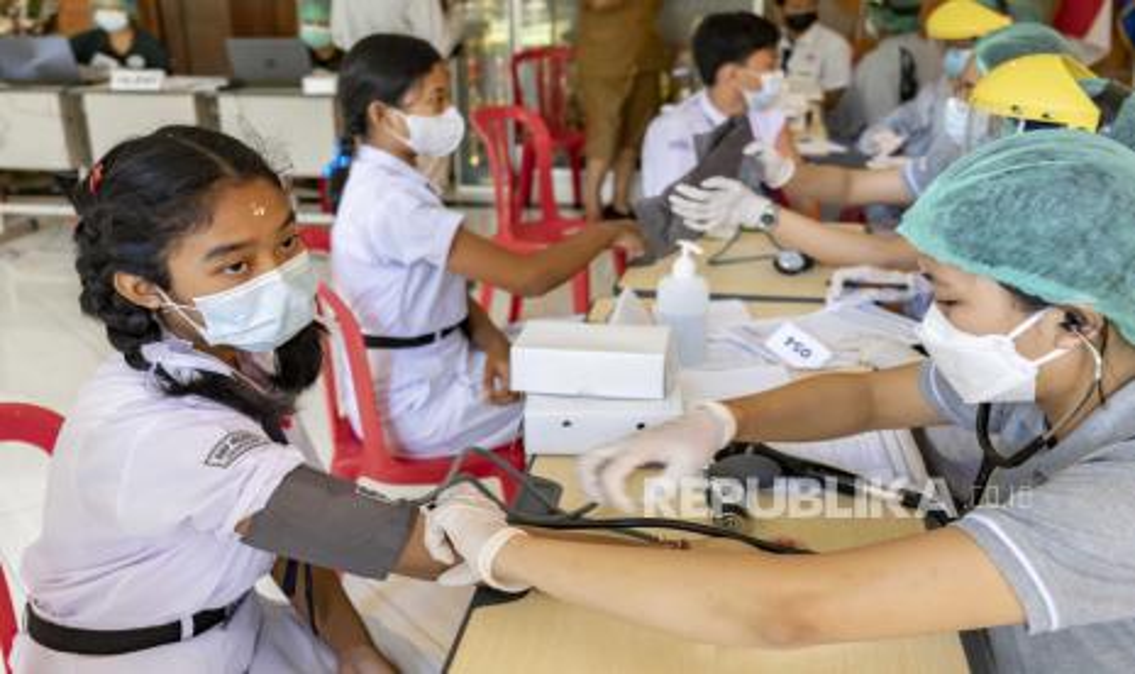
[request] Which of the stethoscope located at (1038, 440) and the face shield located at (1031, 98) is the camera farther from?
[reply] face shield
[request] Along the viewing direction, how far away is the latex glove located at (657, 448)? (Unit: meters) Number only.
[reply] 1.67
